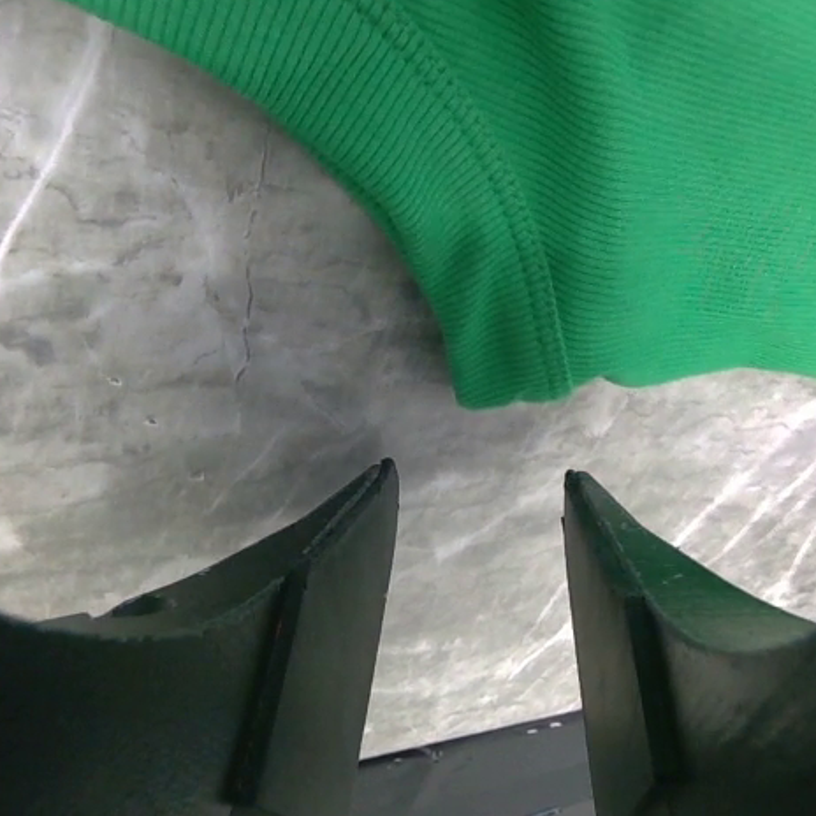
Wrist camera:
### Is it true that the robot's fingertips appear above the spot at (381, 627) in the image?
yes

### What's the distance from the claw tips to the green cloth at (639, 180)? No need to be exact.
7 cm

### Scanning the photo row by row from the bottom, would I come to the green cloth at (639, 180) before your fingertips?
no

